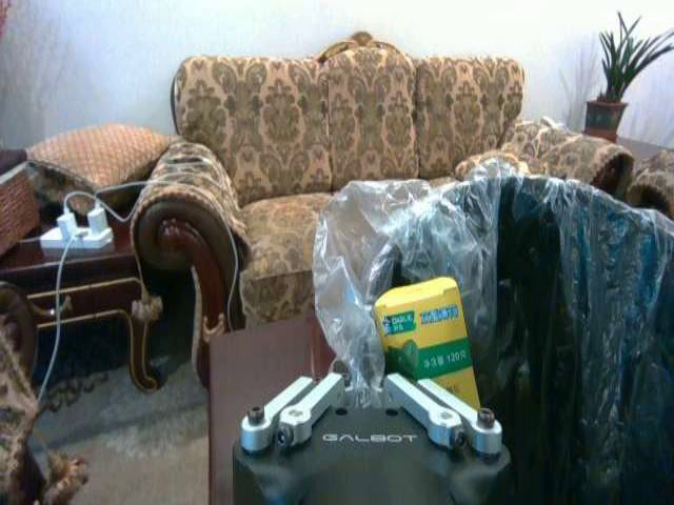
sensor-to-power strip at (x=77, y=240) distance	1.2 meters.
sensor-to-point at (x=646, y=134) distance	2.9 meters.
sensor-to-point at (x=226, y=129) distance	1.6 meters.
